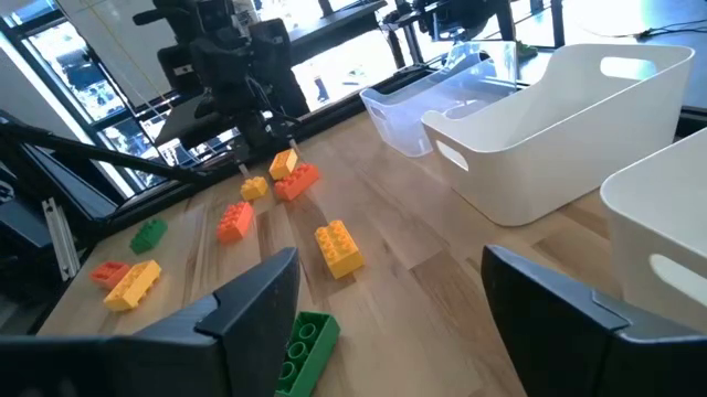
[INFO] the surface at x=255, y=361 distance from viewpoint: 7 cm.
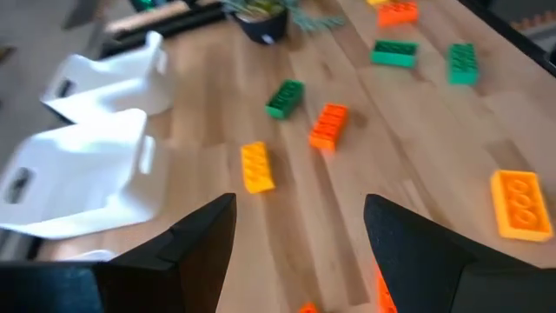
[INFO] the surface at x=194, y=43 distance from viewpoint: 61 cm.
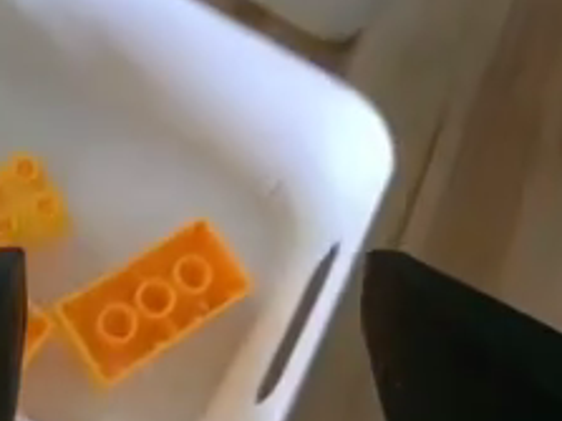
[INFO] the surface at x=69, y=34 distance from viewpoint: 30 cm.
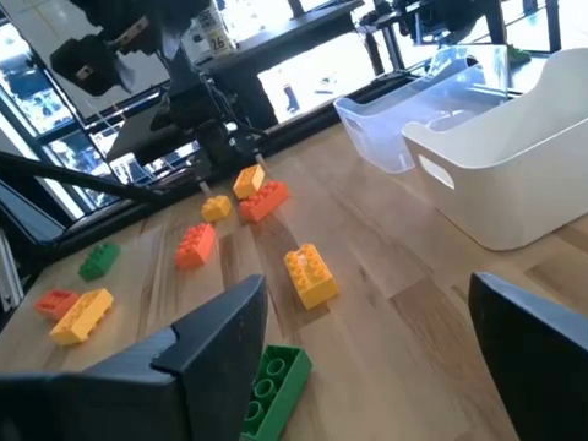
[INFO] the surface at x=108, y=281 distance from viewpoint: 57 cm.
